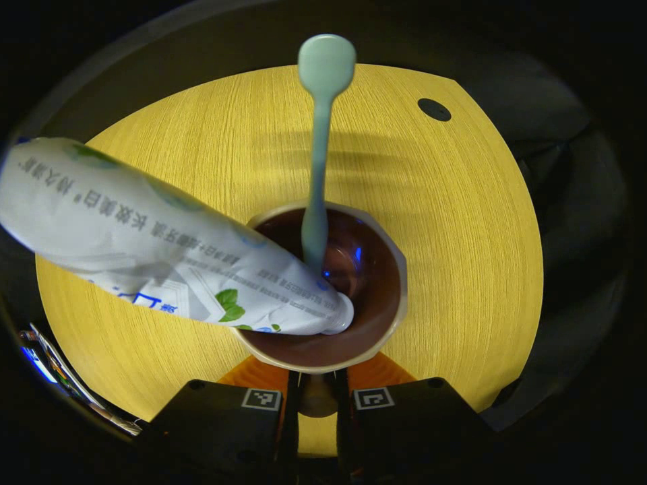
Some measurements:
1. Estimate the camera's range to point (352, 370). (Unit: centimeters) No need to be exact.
It's about 9 cm away.
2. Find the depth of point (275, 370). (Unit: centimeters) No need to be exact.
Approximately 9 cm.
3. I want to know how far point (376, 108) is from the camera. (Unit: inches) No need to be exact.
That's 8 in.
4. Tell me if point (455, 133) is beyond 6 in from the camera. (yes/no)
Yes.
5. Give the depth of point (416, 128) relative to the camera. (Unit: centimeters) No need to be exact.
Estimated at 20 cm.
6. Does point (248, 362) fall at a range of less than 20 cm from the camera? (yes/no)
Yes.
